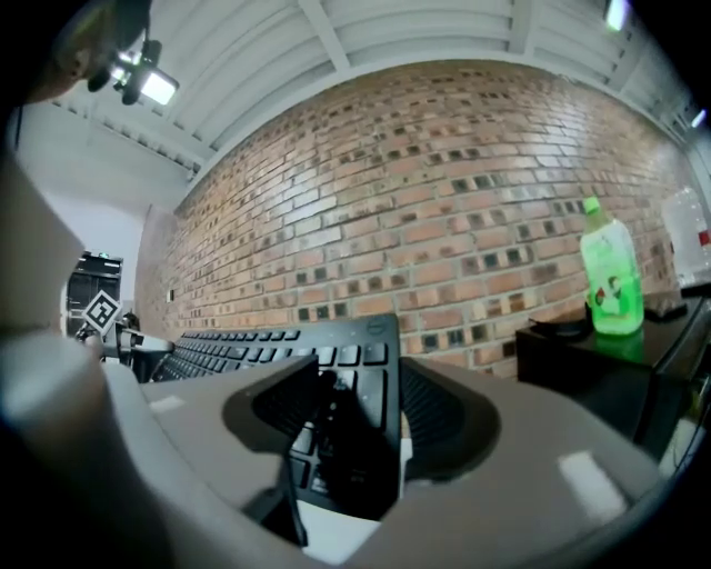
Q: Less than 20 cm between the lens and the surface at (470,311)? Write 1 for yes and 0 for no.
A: 0
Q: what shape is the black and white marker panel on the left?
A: diamond (a square on its corner)
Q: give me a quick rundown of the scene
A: A gripper's jaws are at a black keyboard in the foreground, with a brick wall behind it. On the right there's a bright green bottle and a clear one by a dark surface. The ceiling is white with beams and lights, and there's a doorway far off on the left.
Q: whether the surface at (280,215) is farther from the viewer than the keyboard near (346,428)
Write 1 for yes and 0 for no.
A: 1
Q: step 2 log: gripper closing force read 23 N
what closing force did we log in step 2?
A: The logged closing force was 23 N.
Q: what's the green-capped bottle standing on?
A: a black box-like surface
